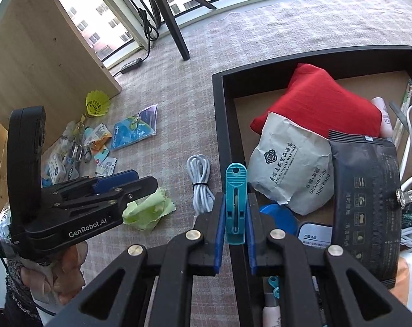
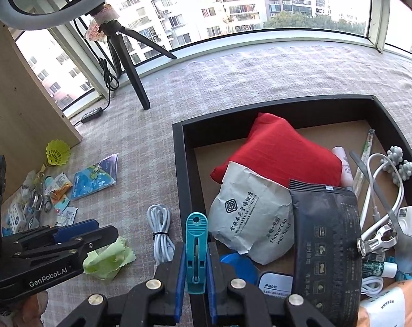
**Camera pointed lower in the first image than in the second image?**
yes

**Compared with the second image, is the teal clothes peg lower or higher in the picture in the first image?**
higher

